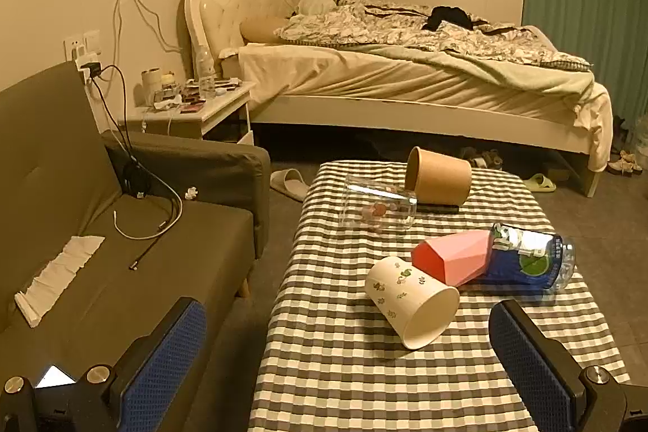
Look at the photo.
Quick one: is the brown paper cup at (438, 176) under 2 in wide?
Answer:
no
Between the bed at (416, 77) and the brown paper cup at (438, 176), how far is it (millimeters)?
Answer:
The distance separating the brown paper cup at (438, 176) and the bed at (416, 77) is roughly 1074 mm.
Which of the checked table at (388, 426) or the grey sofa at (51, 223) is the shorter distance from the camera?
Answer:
Between the checked table at (388, 426) and the grey sofa at (51, 223), the lens is nearest to the checked table.
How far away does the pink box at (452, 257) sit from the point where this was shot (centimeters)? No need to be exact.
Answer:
Along the camera's viewing axis, the pink box at (452, 257) is 35 cm out.
